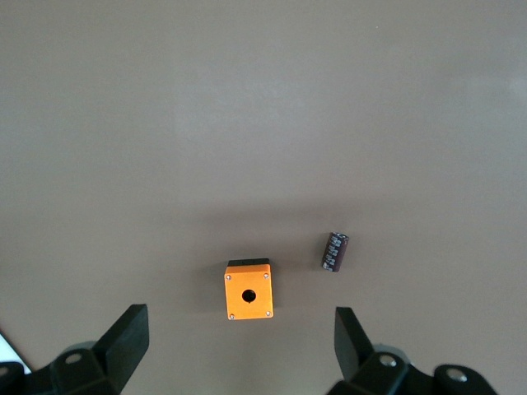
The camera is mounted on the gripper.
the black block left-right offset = 13 cm to the right
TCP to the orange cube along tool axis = 33 cm
